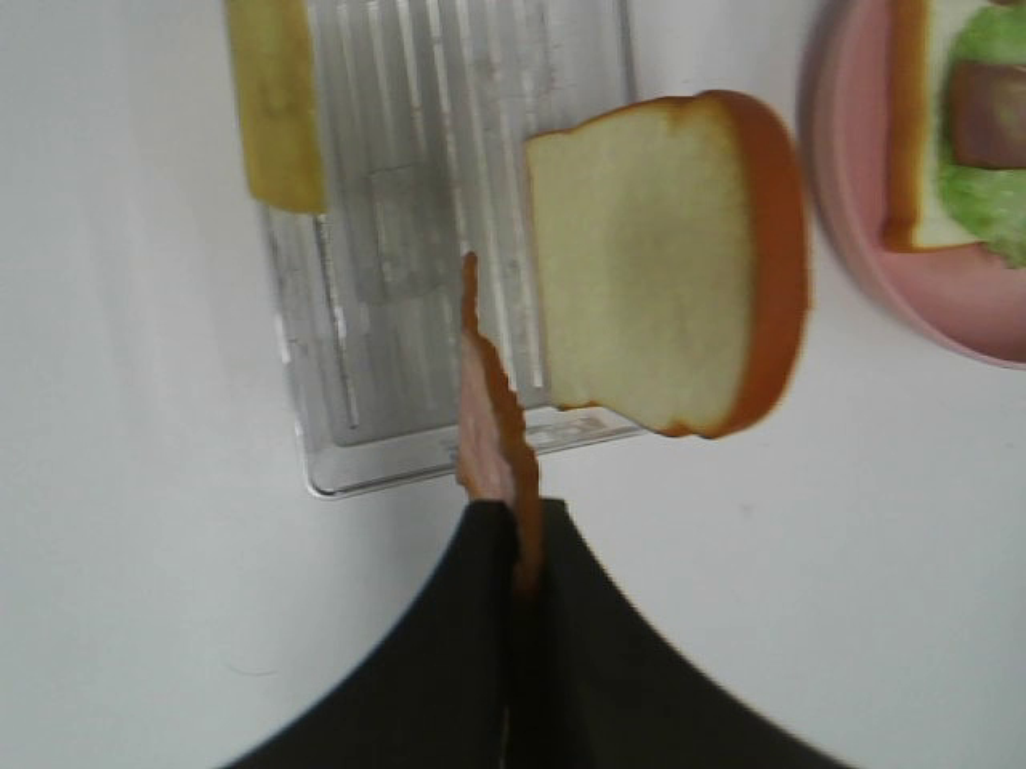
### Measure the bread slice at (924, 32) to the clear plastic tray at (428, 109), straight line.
8.0 inches

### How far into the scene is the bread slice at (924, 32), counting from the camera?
12.7 inches

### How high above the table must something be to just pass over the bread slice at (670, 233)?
5.3 inches

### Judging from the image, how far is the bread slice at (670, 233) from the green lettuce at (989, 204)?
7.4 inches

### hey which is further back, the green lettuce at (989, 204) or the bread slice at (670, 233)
the green lettuce

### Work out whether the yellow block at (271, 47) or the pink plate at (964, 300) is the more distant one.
the pink plate

